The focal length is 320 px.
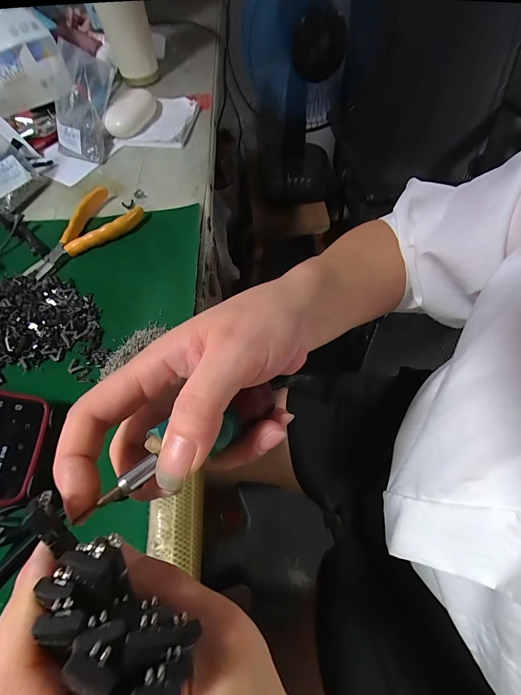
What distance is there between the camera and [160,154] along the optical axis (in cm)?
46.3

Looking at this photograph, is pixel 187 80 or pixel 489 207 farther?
pixel 187 80

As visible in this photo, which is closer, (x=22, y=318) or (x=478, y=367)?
(x=478, y=367)

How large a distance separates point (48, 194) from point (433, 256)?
48.0cm

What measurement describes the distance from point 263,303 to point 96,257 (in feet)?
0.998

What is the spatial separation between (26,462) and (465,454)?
1.014 feet

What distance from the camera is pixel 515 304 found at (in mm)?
189

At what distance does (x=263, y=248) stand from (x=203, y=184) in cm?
54.4

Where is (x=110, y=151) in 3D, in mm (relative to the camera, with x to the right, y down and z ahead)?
(-225, -295, 486)

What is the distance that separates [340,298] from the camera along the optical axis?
0.211 metres

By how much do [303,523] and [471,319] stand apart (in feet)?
3.002

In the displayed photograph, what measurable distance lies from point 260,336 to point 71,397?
231 mm

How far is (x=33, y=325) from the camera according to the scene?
31.7 cm

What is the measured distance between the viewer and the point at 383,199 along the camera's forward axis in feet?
2.264

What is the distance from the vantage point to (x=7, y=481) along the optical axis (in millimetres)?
234

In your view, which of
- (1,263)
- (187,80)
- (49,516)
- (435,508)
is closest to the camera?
(49,516)

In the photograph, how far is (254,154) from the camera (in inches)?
44.81

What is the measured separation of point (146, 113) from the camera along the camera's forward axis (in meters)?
0.513

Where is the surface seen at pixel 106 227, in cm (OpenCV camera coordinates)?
(-17.7, -13.8, 37.2)

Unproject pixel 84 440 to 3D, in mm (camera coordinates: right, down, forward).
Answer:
(-73, 39, 134)

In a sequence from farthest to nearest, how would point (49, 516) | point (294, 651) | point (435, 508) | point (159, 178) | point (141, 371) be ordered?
1. point (294, 651)
2. point (159, 178)
3. point (435, 508)
4. point (141, 371)
5. point (49, 516)

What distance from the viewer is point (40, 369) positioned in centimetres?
30.9

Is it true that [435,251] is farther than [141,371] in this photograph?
Yes
